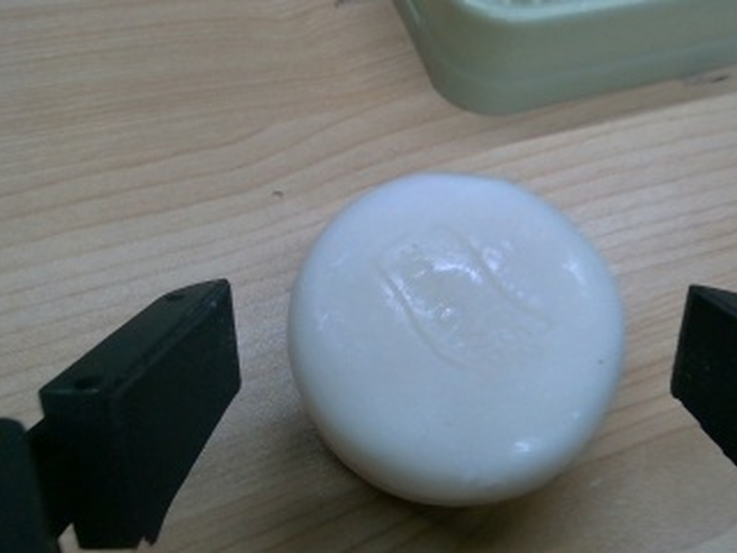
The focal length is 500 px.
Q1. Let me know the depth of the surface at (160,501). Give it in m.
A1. approximately 0.071 metres

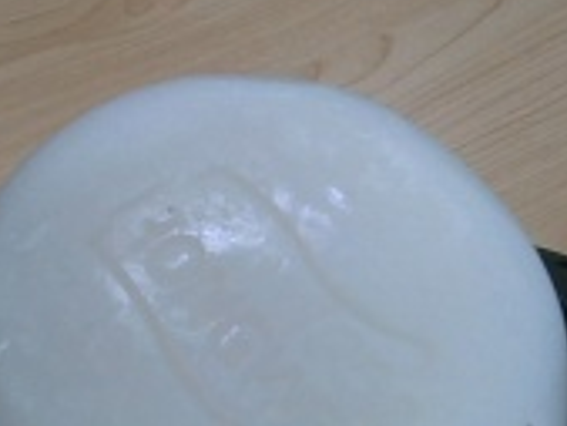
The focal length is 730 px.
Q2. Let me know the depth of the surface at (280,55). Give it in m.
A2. approximately 0.280 metres

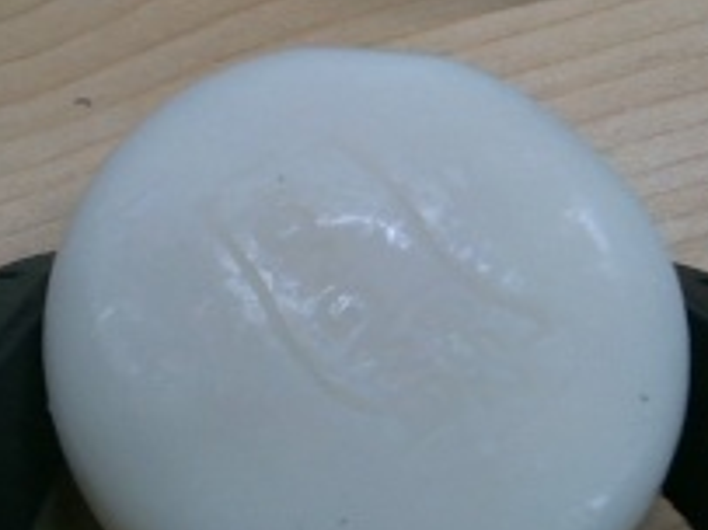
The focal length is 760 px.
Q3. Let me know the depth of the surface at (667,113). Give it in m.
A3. approximately 0.133 metres

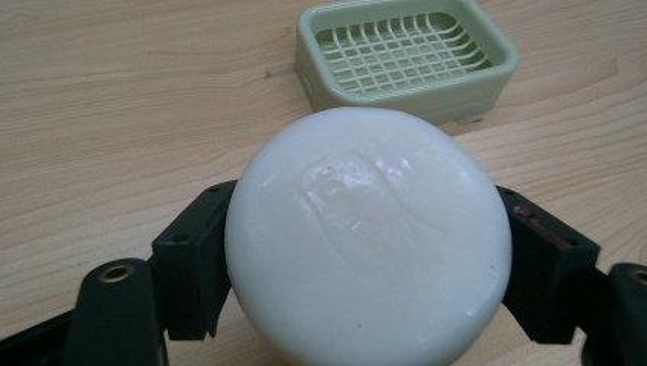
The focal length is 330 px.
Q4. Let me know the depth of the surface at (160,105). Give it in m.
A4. approximately 0.199 metres

